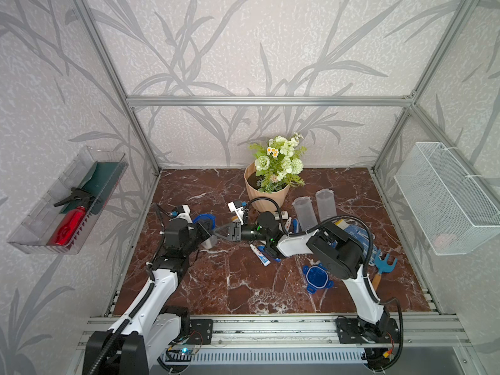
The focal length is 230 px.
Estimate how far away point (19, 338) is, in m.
0.56
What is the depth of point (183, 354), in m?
0.73
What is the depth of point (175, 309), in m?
0.67
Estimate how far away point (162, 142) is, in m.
1.14
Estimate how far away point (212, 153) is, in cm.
120.6
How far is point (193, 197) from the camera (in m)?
1.11
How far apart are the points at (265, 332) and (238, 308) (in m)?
0.12
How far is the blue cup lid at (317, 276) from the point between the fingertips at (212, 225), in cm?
43.7
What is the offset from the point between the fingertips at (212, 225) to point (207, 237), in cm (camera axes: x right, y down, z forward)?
0.6, 2.0, -10.8
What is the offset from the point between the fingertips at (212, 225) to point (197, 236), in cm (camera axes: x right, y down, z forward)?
-2.6, 1.6, -11.7
